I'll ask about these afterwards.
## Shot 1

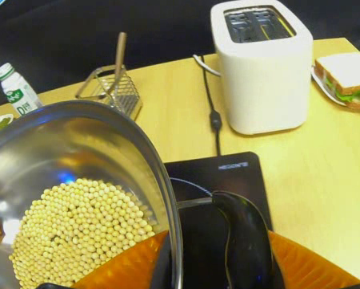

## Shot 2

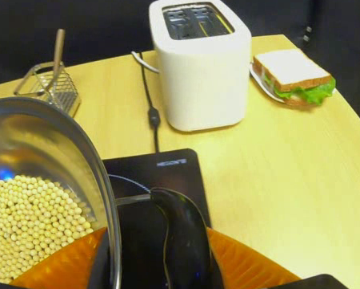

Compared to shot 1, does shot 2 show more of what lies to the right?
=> Yes.
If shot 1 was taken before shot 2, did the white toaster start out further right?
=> Yes.
